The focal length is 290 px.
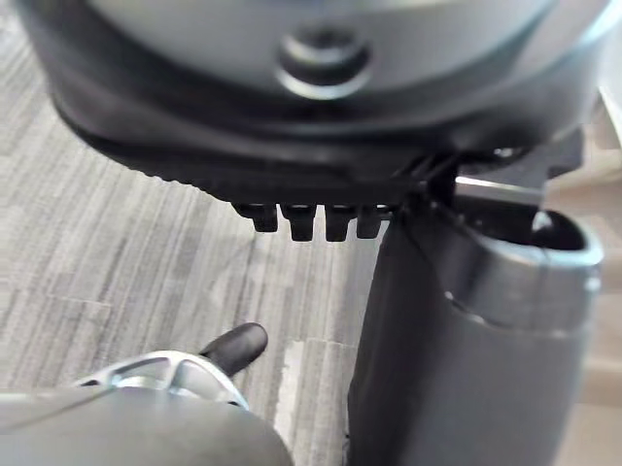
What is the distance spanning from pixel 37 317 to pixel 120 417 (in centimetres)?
63.9

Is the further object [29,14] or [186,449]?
[186,449]

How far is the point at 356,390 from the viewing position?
0.075 m

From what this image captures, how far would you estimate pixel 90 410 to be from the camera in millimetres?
94

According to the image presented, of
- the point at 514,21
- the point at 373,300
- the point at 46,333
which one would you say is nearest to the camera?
the point at 514,21

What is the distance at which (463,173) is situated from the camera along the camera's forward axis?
0.050 meters

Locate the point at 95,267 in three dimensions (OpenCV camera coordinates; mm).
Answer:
(-449, 37, 570)

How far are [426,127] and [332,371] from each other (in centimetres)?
63.5

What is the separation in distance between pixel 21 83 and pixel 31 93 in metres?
0.041

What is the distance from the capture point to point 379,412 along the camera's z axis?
2.38 inches

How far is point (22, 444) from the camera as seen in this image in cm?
6.4

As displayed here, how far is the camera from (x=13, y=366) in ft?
1.648

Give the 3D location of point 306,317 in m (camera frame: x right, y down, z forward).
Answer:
(-0.037, 0.152, 0.633)

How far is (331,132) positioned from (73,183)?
0.772 metres

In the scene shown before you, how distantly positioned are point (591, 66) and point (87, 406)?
15.6 cm

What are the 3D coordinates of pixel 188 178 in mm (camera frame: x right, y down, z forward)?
(-30, -16, 63)

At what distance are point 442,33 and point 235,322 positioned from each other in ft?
2.037

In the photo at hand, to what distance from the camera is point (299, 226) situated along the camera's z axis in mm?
134

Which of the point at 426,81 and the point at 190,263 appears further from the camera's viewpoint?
the point at 190,263

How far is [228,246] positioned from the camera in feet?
2.083

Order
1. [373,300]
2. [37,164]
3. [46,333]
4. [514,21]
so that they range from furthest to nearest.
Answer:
[37,164], [46,333], [373,300], [514,21]

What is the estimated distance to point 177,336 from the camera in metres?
0.569
